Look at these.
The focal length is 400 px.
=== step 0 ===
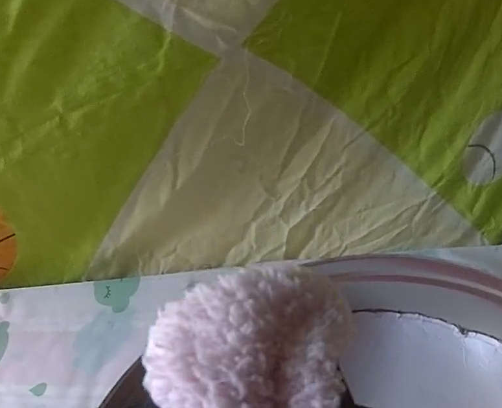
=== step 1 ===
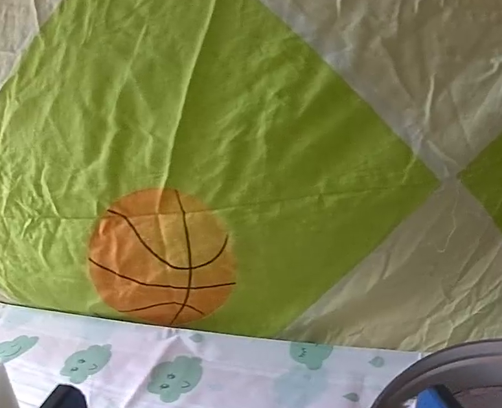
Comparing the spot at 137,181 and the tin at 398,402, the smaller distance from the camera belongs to the tin at 398,402.
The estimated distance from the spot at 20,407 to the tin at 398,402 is twenty-eight centimetres.
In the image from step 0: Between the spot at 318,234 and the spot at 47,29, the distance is twenty-five centimetres.
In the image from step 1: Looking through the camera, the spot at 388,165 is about thirty centimetres away.
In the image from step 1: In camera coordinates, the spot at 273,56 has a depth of twenty-nine centimetres.
